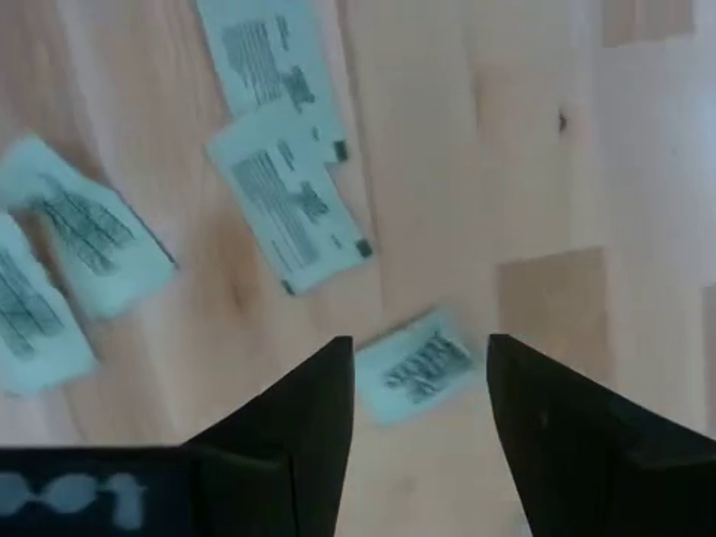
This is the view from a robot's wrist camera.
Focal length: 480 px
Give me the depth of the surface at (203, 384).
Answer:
183mm
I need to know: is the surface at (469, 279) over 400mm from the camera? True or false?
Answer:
false
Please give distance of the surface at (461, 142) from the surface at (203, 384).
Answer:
131mm
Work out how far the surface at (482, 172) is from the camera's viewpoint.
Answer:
178mm
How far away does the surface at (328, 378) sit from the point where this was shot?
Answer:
81mm
